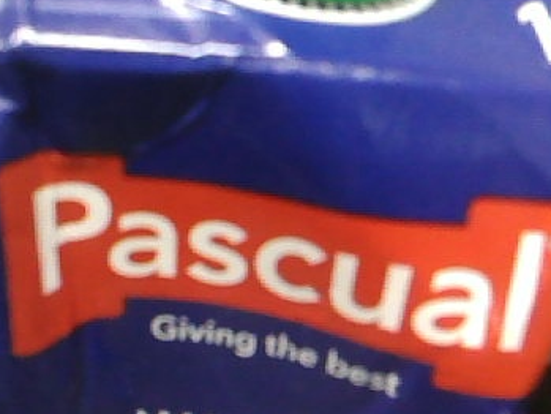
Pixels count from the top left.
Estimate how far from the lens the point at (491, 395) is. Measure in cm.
8 centimetres

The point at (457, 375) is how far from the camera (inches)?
3 inches

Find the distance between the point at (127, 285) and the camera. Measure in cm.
7 centimetres

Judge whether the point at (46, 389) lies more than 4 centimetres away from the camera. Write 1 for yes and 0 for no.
1

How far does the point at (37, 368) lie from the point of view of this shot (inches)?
3 inches

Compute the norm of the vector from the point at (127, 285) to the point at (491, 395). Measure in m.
0.04 metres

